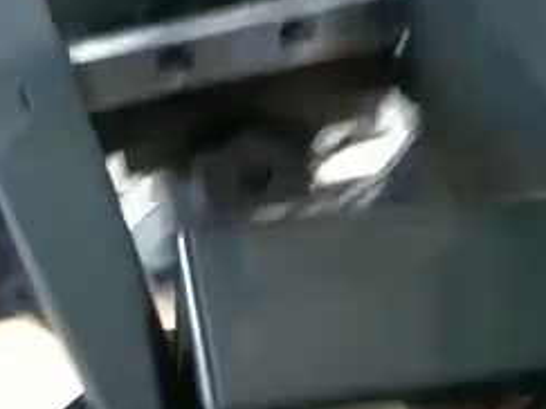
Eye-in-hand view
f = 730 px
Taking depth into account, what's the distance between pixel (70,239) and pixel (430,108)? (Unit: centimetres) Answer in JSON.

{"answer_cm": 6.4}

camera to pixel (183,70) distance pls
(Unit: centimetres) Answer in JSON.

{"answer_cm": 11.9}

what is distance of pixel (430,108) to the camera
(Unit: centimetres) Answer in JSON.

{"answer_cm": 11.5}

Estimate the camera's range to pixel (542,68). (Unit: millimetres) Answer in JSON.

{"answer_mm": 85}

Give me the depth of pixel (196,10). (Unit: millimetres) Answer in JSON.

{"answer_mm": 120}

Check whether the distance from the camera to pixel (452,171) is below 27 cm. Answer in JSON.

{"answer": true}

